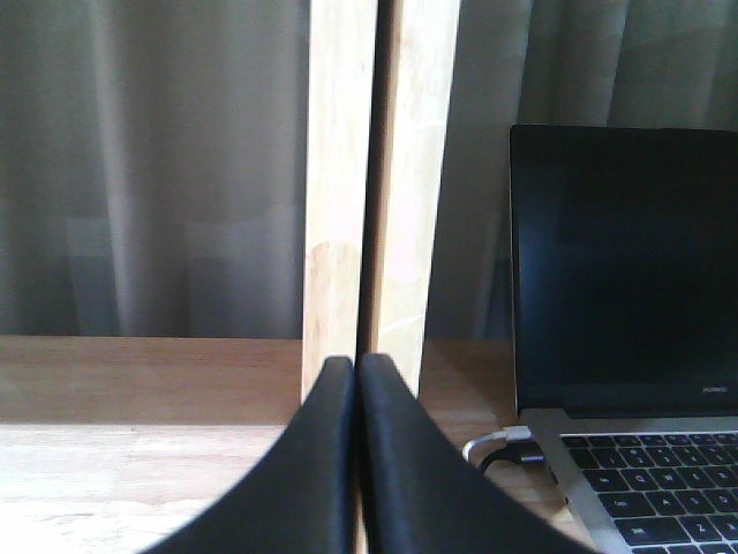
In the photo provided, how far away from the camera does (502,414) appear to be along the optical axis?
1.403 ft

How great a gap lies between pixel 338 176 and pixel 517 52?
1.258 ft

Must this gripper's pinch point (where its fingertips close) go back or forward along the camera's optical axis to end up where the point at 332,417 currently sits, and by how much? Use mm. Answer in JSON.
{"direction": "back", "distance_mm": 30}

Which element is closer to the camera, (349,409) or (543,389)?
(349,409)

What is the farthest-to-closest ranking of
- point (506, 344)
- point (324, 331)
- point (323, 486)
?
1. point (506, 344)
2. point (324, 331)
3. point (323, 486)

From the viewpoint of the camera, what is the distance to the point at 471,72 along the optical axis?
0.530 metres

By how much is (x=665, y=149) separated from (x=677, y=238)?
72 mm

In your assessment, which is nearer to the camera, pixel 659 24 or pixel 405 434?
pixel 405 434

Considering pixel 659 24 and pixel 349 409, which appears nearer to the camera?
pixel 349 409

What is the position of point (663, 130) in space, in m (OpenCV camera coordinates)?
(0.250, -0.097, 0.464)

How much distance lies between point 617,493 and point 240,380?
0.271 meters

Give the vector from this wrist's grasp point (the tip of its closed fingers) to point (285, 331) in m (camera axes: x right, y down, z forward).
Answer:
(-0.074, 0.054, 0.467)

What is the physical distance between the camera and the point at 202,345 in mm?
494

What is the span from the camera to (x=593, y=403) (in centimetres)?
42.1

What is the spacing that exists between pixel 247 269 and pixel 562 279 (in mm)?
305

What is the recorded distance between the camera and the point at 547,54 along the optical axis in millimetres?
537

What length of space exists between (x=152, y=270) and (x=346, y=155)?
1.333ft

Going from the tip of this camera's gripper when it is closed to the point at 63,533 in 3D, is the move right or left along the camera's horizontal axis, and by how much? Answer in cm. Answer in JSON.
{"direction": "left", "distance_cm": 15.5}

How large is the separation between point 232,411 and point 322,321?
0.700 ft

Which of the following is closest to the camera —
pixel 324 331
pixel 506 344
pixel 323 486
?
pixel 323 486

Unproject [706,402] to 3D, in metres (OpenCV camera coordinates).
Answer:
(0.267, 0.115, 0.434)

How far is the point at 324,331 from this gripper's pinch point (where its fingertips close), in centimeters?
11.1

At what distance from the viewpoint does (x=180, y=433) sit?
38.5cm

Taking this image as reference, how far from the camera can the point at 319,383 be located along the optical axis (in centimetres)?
10.2

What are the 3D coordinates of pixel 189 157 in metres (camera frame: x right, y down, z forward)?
(-0.155, -0.087, 0.529)

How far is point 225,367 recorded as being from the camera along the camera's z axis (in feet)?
1.508

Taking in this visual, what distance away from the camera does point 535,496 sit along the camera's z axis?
0.344m
